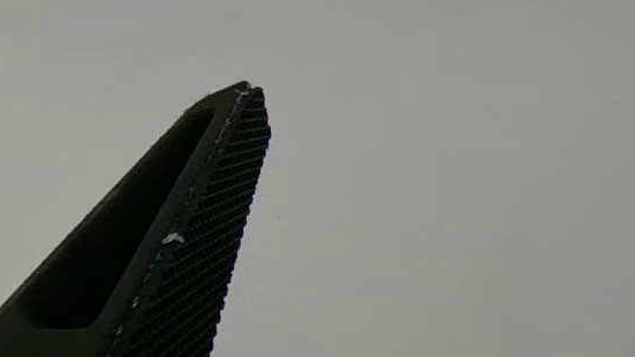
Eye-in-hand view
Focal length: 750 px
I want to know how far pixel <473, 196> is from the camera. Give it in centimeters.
Around 30.9 cm.
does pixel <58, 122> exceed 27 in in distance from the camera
no
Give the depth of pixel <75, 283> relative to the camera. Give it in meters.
Estimated at 0.090 m.
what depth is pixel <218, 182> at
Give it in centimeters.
I'd estimate 10.4 cm.
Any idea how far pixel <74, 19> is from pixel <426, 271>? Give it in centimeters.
About 26.4 cm, straight-line.
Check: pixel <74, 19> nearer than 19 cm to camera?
no
